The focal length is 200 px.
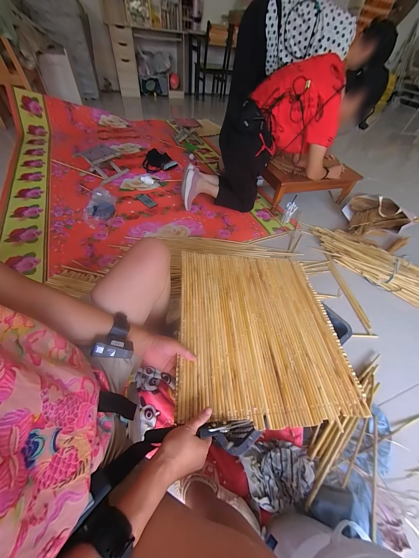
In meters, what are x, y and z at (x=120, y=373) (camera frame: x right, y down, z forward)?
(-0.201, 0.214, 0.455)

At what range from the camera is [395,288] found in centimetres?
109.3

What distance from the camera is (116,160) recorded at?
177.2 cm

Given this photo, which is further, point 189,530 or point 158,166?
point 158,166

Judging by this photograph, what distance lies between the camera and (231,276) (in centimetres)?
65.7

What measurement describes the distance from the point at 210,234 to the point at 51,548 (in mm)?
1232

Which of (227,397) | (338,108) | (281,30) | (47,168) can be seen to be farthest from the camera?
(47,168)

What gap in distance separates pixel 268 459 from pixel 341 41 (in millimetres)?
1906

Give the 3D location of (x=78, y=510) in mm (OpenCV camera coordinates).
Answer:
(-156, 277, 241)

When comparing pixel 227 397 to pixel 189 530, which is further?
pixel 227 397

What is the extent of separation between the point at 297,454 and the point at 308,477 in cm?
5.2

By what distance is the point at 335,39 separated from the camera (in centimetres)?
105.4

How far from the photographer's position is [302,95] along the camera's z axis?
3.074 ft

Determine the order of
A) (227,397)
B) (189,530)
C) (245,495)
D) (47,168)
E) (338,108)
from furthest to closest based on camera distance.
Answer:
(47,168) > (338,108) > (245,495) > (227,397) > (189,530)

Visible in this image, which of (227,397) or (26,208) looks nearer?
(227,397)

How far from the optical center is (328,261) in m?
1.221

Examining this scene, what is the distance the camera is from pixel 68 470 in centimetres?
24.7

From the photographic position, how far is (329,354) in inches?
21.00

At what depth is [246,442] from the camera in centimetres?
42.4

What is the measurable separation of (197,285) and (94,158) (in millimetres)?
1482

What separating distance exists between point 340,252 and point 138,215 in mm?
1291

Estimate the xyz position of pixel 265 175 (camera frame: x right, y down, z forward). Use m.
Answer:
(0.397, -0.739, 1.444)

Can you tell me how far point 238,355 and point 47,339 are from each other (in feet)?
1.254
